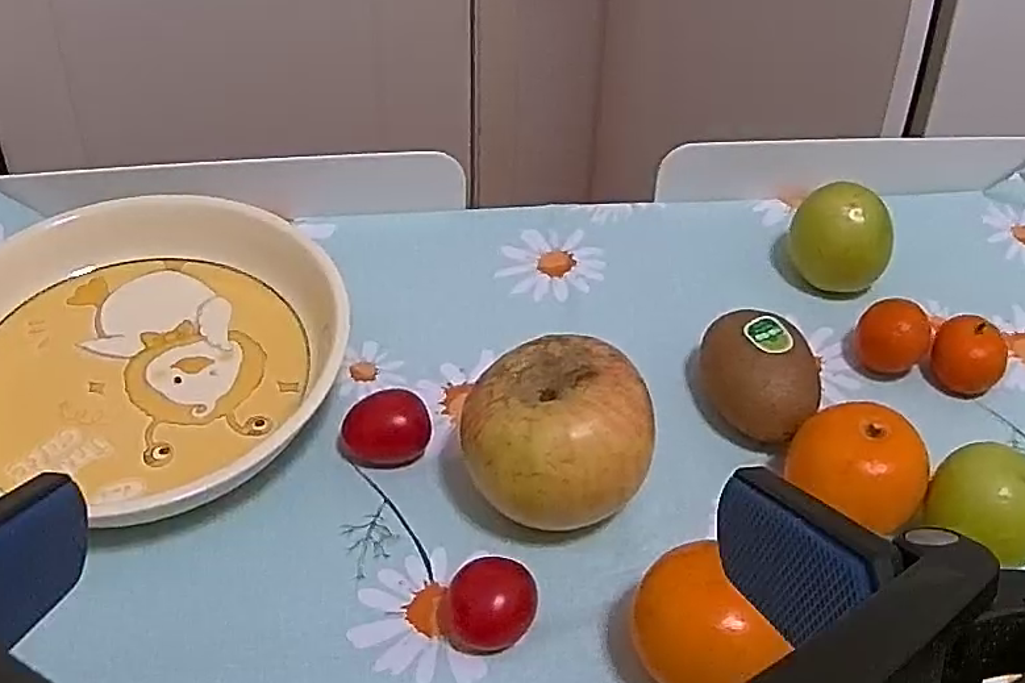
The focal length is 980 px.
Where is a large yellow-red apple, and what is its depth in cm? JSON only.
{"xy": [557, 429], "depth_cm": 32.9}
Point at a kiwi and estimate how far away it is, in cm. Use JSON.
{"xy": [761, 377], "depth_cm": 37.9}
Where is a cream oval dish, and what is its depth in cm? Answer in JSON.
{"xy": [140, 346], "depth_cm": 44.2}
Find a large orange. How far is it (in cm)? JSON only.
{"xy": [857, 459], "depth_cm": 33.0}
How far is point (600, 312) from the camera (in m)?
0.46
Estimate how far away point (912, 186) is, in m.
0.52
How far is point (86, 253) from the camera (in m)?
0.48
